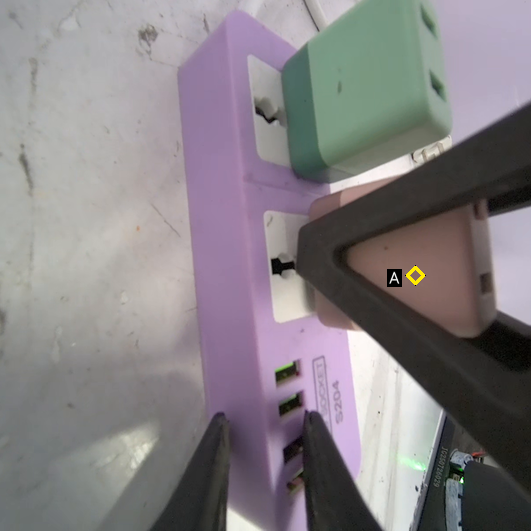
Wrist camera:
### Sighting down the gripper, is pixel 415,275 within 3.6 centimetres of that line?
No

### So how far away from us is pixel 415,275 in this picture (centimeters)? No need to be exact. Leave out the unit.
8

